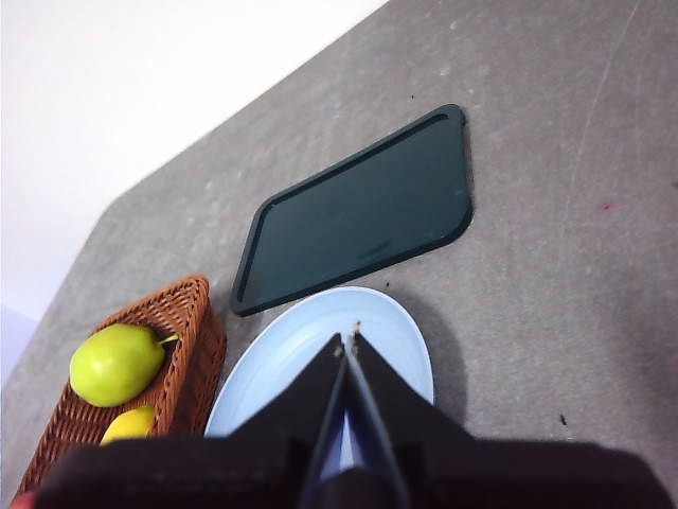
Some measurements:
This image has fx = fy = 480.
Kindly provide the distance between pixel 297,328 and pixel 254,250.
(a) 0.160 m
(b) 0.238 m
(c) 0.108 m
a
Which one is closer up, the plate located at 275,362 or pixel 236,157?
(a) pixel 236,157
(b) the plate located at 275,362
b
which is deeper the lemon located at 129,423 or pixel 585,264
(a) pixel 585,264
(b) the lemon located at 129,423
b
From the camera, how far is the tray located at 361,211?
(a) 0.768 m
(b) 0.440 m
b
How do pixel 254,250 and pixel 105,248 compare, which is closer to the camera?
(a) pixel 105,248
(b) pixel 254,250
b
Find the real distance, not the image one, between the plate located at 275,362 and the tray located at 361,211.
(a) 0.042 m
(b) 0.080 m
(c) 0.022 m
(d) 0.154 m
d
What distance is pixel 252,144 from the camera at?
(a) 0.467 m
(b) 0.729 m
b
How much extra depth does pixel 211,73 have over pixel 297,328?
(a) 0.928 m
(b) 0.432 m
b
